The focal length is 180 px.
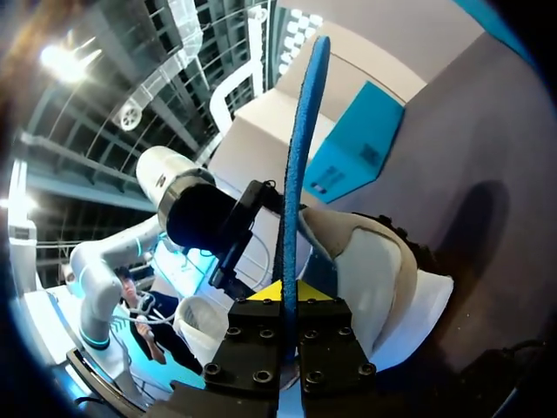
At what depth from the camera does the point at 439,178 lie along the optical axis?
0.165 meters

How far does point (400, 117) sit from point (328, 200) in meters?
0.383

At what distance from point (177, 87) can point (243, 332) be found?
17.451ft

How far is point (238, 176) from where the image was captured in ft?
6.173

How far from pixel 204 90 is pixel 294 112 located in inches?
167.36

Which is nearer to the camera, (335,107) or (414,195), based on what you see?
(414,195)

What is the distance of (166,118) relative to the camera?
3.644 meters

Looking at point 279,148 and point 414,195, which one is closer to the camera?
point 414,195

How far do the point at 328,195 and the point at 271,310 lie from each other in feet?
1.864

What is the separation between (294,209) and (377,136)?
40.0cm

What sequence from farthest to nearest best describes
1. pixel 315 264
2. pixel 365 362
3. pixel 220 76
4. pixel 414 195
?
pixel 220 76 > pixel 414 195 > pixel 315 264 > pixel 365 362

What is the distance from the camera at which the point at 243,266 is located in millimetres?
1929

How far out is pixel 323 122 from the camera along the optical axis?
191.7 centimetres

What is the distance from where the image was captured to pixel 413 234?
16.7 cm

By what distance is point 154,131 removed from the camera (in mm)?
3870

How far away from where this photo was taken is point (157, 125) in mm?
3798

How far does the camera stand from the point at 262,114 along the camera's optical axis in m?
1.694

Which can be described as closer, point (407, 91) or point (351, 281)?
point (351, 281)

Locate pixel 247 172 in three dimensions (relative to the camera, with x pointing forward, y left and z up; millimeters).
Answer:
(1850, 450, 433)

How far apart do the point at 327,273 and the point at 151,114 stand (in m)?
5.559

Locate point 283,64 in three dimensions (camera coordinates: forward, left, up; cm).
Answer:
(447.6, 23.7, 482.8)

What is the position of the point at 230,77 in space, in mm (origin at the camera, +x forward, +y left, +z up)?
(3737, 1633, 3709)

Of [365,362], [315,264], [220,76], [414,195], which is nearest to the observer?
[365,362]
